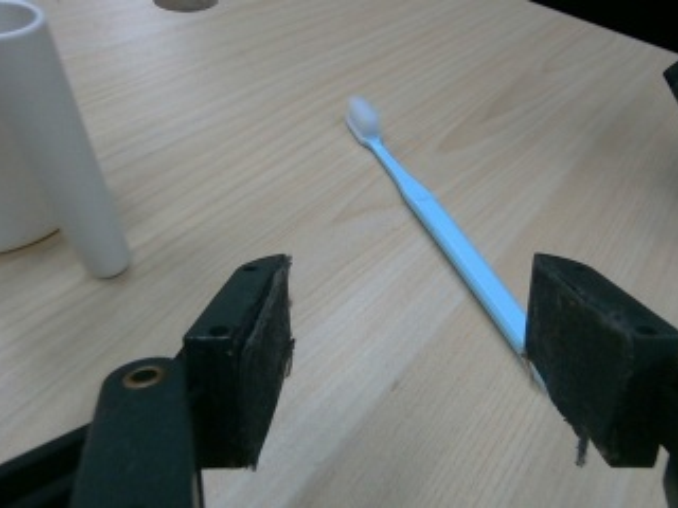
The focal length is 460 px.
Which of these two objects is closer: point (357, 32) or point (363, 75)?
point (363, 75)

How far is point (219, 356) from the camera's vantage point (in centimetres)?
6.9

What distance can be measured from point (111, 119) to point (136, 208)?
0.248 feet

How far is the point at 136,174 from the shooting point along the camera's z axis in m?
0.23

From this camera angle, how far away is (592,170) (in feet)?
0.83

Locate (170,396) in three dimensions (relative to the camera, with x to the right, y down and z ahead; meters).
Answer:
(-0.023, 0.019, 0.063)

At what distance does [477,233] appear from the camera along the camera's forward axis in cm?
21.4

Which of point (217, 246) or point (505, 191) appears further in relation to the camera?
point (505, 191)

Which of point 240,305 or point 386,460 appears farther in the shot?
point 386,460

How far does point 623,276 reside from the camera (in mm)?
202

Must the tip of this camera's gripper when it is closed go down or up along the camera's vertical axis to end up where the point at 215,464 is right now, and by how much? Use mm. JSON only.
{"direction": "down", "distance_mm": 27}

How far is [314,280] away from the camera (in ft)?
0.62

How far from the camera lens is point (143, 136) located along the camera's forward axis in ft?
0.81

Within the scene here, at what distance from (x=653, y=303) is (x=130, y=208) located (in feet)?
0.78

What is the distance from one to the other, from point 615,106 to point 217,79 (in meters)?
0.27

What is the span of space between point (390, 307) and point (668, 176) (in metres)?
0.20

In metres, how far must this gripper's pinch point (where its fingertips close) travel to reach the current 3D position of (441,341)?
0.07

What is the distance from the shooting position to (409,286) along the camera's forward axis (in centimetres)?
19.0

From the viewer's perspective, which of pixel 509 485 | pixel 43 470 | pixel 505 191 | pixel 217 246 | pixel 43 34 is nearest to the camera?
pixel 43 470

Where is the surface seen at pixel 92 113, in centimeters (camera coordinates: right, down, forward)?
(-13.4, -7.7, 25.9)

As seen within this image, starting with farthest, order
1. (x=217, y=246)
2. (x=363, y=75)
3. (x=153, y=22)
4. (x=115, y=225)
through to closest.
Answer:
1. (x=153, y=22)
2. (x=363, y=75)
3. (x=217, y=246)
4. (x=115, y=225)

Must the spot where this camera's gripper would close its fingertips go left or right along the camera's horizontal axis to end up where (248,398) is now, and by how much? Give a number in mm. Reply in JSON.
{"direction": "left", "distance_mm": 33}

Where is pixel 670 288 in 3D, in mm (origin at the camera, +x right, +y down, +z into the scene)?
(152, 16, 198)

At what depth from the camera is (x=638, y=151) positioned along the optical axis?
0.27 m

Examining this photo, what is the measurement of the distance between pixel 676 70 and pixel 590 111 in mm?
79

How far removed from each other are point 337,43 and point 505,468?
30.2 centimetres

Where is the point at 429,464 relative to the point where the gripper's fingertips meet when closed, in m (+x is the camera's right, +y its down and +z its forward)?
(0.010, 0.060, 0.032)
